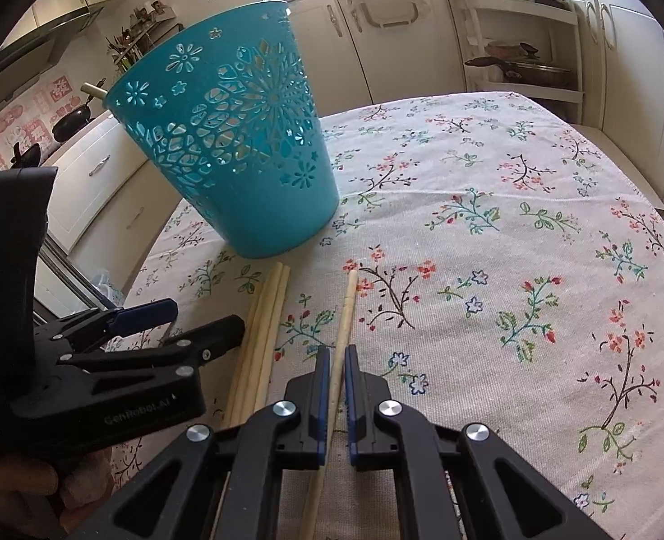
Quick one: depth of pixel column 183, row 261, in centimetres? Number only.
23.9
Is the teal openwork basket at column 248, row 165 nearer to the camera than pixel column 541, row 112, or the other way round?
teal openwork basket at column 248, row 165
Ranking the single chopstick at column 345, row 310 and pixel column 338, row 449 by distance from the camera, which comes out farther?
single chopstick at column 345, row 310
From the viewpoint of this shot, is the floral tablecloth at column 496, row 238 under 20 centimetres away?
yes
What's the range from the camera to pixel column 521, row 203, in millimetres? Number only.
153
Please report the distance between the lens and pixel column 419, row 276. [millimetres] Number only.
146
